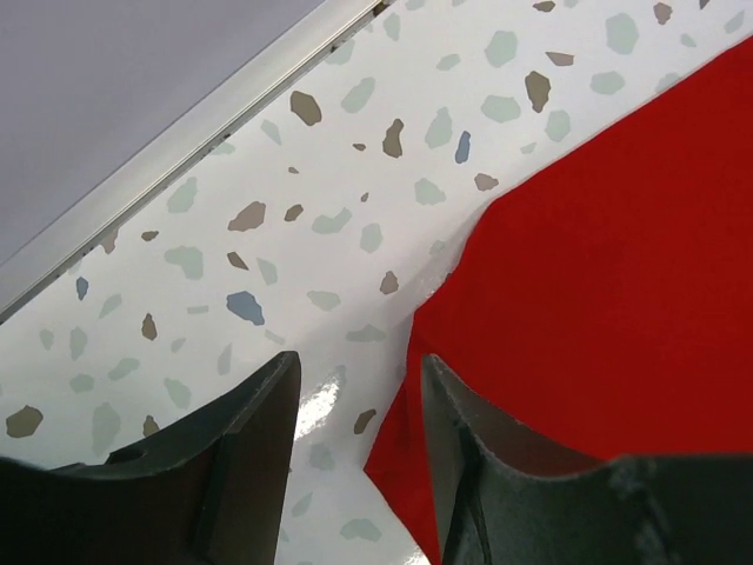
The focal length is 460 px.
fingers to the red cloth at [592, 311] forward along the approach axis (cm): 5
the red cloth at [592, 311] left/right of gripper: right
